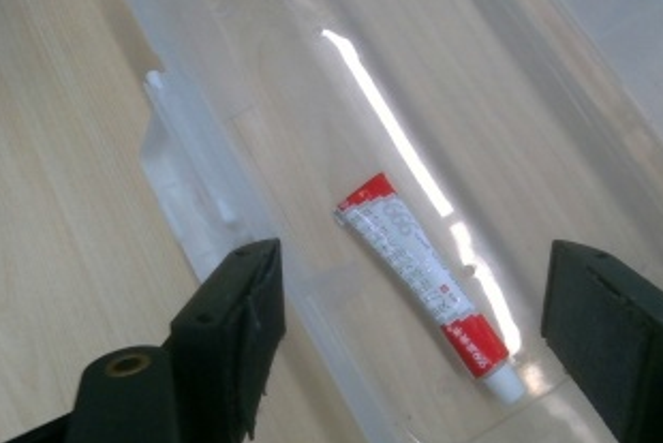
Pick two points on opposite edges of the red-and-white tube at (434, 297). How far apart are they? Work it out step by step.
True span ≈ 12.6 cm
Endpoints: (357, 191), (509, 401)
Span in the image = √((509 − 357)² + (401 − 191)²) = 259 px
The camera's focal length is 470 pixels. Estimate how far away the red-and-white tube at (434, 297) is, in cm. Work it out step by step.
Depth = focal length × true span / span in the image = 470 × 12.6 / 259 = 22.9 cm
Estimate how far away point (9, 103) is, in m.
0.265
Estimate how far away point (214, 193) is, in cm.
15.0
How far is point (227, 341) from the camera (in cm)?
6.8
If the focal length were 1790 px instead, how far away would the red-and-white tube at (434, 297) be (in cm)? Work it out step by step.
Depth = focal length × true span / span in the image = 1790 × 12.6 / 259 = 87.1 cm
